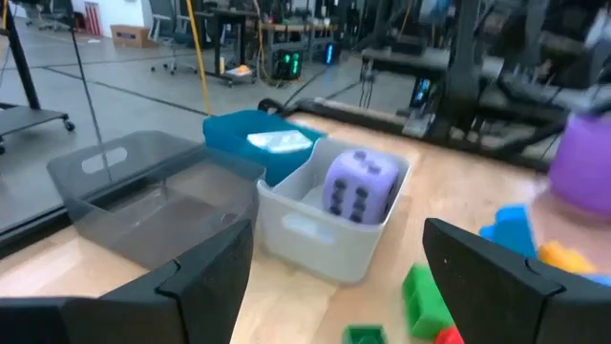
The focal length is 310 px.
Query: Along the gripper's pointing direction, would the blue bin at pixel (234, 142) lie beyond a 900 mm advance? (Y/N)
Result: N
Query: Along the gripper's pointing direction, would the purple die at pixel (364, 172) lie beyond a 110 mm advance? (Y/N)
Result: Y
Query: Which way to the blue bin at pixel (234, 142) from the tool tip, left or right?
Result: From what I can see, left.
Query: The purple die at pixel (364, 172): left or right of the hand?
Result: Right.
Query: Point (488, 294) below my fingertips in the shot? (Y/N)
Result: Y.
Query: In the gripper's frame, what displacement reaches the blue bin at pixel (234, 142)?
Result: The hand-frame displacement from the fingertips to the blue bin at pixel (234, 142) is 124 mm to the left, 60 mm down and 364 mm forward.
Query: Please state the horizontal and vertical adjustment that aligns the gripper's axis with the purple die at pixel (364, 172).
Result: Move 56 mm to the right and 69 mm down.
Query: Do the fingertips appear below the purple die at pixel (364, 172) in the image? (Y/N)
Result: Y.
